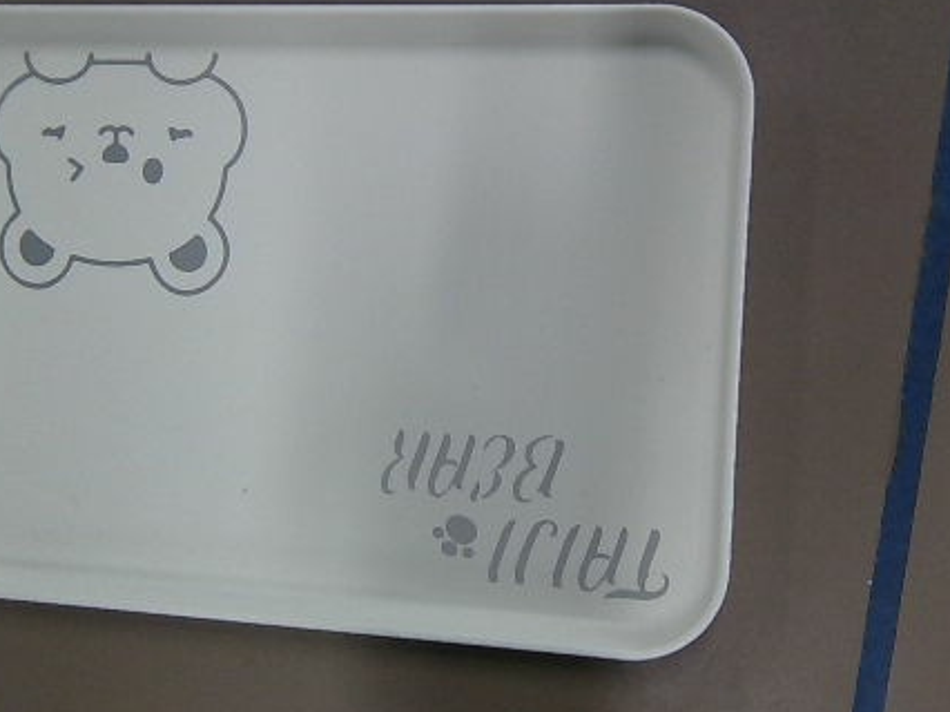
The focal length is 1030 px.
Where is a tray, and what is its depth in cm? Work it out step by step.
Pixel: (328, 318)
Opposite edges: (315, 625), (340, 7)
Apparent span = √((340 - 315)² + (625 - 7)²) = 619 px
True span ≈ 22.3 cm
Depth = focal length × true span / apparent span = 1030 × 22.3 / 619 = 37.1 cm
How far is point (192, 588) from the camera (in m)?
0.383
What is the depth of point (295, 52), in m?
0.378
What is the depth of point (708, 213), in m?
0.354
